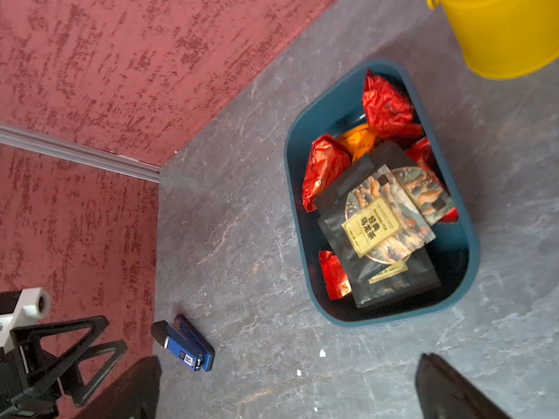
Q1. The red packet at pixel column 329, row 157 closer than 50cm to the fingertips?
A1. Yes.

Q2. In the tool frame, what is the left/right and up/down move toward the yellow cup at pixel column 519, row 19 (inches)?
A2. Right 6.7in / up 4.6in.

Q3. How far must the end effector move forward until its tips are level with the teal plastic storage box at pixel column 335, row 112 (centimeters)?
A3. 30.7cm.

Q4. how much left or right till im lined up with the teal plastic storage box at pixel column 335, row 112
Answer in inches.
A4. Right 2.4in.

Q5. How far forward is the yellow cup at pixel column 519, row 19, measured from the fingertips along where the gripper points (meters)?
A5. 0.179m.

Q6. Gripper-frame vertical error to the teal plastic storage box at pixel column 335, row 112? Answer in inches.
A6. Up 1.5in.

